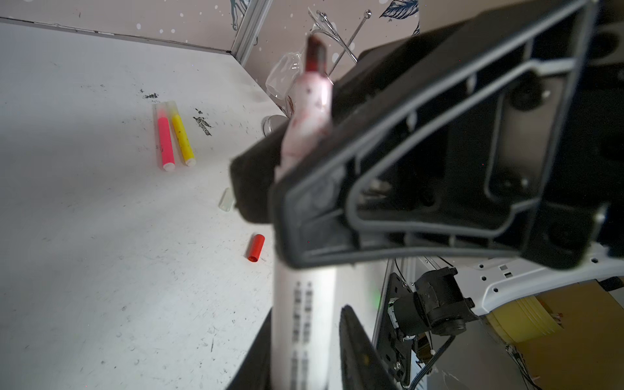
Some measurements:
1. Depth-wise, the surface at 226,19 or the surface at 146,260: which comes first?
The surface at 146,260
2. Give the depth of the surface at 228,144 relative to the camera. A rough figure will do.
44 cm
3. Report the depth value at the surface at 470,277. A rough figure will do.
36 cm
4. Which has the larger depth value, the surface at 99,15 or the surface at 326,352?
The surface at 99,15
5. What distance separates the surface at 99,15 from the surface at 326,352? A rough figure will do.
64 cm
